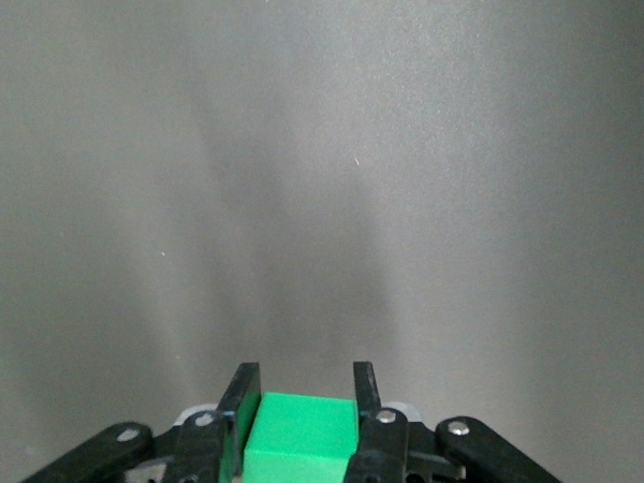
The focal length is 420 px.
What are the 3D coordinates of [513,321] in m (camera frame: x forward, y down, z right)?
(0.274, 0.054, 0.129)

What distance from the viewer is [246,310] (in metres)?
0.289

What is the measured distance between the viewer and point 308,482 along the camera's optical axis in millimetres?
116

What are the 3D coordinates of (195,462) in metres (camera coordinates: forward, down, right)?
(0.093, 0.049, -0.028)

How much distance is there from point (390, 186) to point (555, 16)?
0.136m

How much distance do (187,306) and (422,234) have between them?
169mm

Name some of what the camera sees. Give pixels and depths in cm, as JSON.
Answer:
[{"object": "green cube", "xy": [299, 448], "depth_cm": 11.8}]

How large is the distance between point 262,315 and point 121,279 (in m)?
0.102

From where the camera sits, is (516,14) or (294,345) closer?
(516,14)

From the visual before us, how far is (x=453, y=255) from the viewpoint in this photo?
27.0cm

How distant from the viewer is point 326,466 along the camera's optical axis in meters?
0.115

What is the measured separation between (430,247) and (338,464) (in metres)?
0.179

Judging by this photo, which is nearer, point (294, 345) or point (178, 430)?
point (178, 430)

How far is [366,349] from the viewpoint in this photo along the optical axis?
28.7 centimetres

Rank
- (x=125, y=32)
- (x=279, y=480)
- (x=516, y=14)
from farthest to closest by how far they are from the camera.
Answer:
(x=125, y=32)
(x=516, y=14)
(x=279, y=480)

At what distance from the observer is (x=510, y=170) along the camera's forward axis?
256 mm

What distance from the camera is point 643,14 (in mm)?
234

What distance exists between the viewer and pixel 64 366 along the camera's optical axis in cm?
31.0
